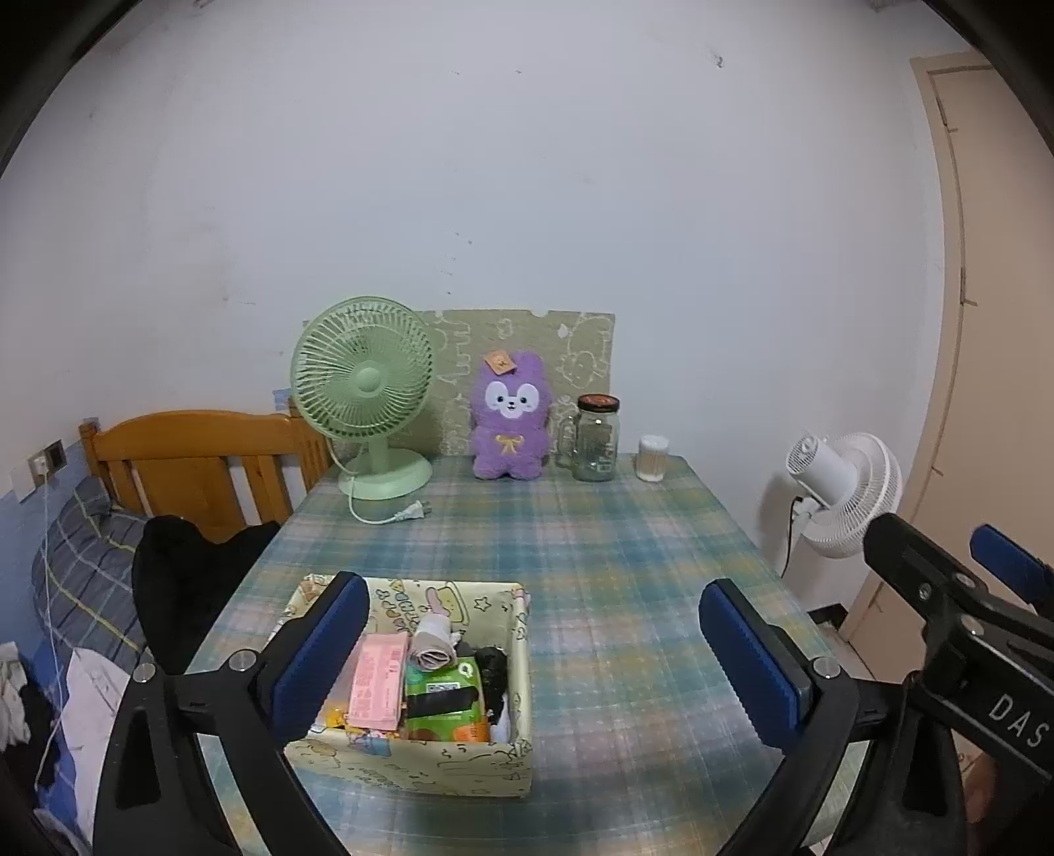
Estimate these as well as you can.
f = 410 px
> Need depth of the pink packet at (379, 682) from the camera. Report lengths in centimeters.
Approximately 26.0 cm
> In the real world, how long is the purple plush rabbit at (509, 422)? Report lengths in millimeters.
Approximately 214 mm
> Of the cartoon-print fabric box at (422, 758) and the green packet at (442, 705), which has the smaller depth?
The cartoon-print fabric box
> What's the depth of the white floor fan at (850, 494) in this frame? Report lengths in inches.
Approximately 25.5 in
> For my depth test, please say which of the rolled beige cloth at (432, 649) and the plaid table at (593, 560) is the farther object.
The plaid table
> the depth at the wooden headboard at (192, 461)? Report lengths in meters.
Approximately 0.722 m
